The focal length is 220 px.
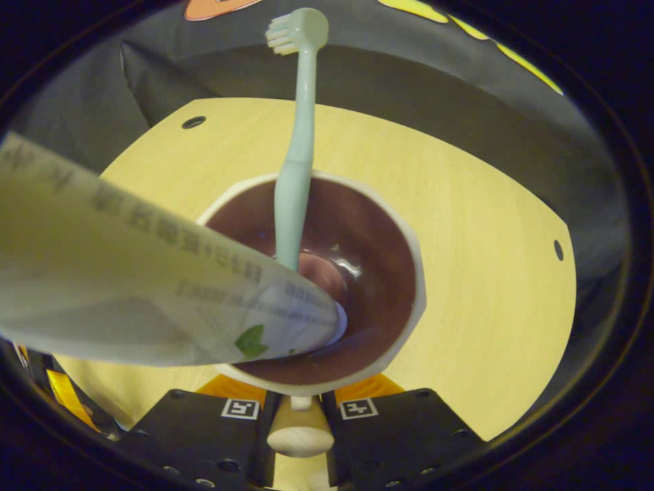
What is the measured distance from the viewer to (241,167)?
0.836 ft

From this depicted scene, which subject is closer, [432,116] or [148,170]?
[148,170]

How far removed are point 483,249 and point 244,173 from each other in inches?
13.50

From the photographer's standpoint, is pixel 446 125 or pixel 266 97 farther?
pixel 266 97

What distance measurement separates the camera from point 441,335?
194 millimetres

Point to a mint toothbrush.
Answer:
(298, 136)

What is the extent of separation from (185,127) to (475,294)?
0.559 meters

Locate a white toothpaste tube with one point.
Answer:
(134,273)

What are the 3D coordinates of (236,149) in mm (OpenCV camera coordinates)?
(-128, -162, 269)

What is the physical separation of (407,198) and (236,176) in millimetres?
220

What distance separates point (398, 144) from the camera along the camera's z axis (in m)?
0.309

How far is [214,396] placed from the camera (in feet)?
0.187

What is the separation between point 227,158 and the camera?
10.25 inches

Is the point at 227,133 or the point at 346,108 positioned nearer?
the point at 227,133

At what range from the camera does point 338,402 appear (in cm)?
6.5

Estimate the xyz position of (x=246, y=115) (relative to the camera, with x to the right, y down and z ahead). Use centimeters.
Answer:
(-13.6, -26.9, 30.8)

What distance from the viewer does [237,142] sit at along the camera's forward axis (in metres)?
0.276

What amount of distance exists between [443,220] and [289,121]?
11.56 inches

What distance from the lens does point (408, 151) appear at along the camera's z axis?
0.999 ft
